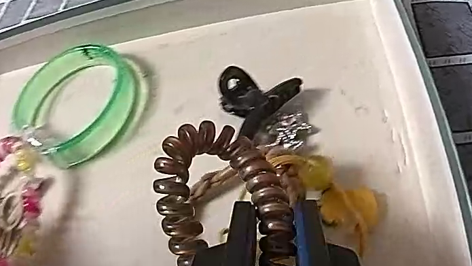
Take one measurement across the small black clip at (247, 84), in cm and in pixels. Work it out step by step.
Actual size: about 2.8 cm
Edge pixels: (230, 66), (275, 112)
Size in the image = sqrt((275 - 230)^2 + (112 - 66)^2) = 64 px
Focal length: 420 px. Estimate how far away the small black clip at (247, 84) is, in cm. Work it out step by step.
Distance from the camera = focal length * actual size / size in the image = 420 * 2.8 / 64 = 18.4 cm
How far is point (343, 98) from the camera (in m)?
0.190
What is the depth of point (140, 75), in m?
0.219
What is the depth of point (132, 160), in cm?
19.0
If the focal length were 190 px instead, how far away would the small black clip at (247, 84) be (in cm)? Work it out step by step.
Distance from the camera = focal length * actual size / size in the image = 190 * 2.8 / 64 = 8.3 cm
